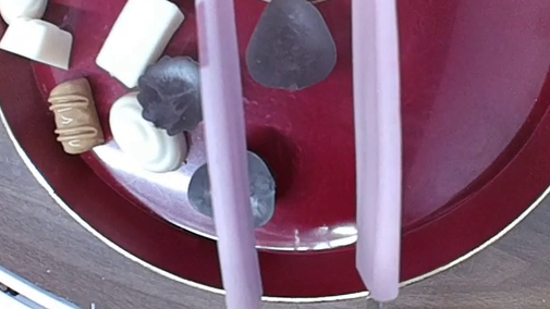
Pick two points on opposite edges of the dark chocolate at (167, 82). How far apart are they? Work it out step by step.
Physical size ~ 2.9 cm
Edges: (166, 55), (171, 134)
Apparent size = sqrt((171 - 166)**2 + (134 - 55)**2) = 79 px
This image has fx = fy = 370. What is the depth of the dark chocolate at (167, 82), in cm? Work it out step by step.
Distance = focal length * physical size / apparent size = 370 * 2.9 / 79 = 13.6 cm
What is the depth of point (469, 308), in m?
0.17
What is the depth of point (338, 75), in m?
0.15
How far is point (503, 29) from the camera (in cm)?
14.5
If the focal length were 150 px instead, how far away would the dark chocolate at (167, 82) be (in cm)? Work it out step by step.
Distance = focal length * physical size / apparent size = 150 * 2.9 / 79 = 5.5 cm
